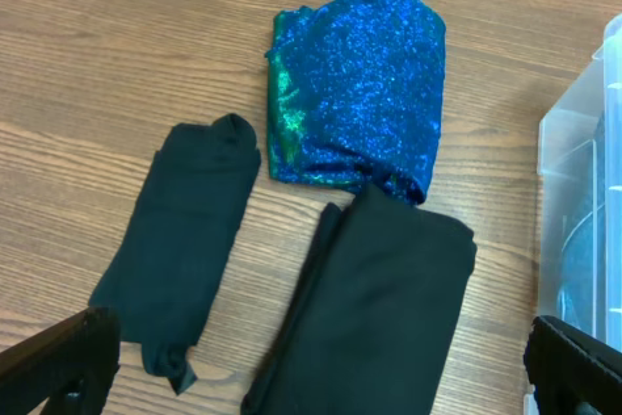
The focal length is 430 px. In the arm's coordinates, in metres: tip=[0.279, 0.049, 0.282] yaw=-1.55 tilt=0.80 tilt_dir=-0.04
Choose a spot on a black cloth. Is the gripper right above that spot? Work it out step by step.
Black cloth: at (160, 279)
Spot straight below the gripper: (300, 332)
Offset right in the image ≈ -0.117 m
Offset up in the image ≈ 0.040 m
Image right, in the arm's axes = (cos(yaw), sin(yaw)) = (cos(-1.55), sin(-1.55)) = (0.021, -1.000)
Image up, in the arm's axes = (-sin(yaw), cos(yaw)) = (1.000, 0.021)
Move = offset right * image right + offset up * image up = -0.117 * (0.021, -1.000) + 0.040 * (1.000, 0.021) = (0.038, 0.118) m
Goal = tip + move = (0.279, 0.049) + (0.038, 0.118) = (0.317, 0.167) m
Length of the move = sqrt(0.038^2 + 0.118^2) = 0.124 m
Lined up (within 0.02 m)? 0.124 >= 0.02, so no
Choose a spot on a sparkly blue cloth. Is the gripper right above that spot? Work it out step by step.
Sparkly blue cloth: at (356, 55)
Spot straight below the gripper: (300, 332)
Offset right in the image ≈ 0.044 m
Offset up in the image ≈ 0.230 m
Image right, in the arm's axes = (cos(yaw), sin(yaw)) = (cos(-1.55), sin(-1.55)) = (0.021, -1.000)
Image up, in the arm's axes = (-sin(yaw), cos(yaw)) = (1.000, 0.021)
Move = offset right * image right + offset up * image up = 0.044 * (0.021, -1.000) + 0.230 * (1.000, 0.021) = (0.231, -0.039) m
Goal = tip + move = (0.279, 0.049) + (0.231, -0.039) = (0.510, 0.010) m
Length of the move = sqrt(0.231^2 + (-0.039)^2) = 0.234 m
Lined up (within 0.02 m)? 0.234 >= 0.02, so no
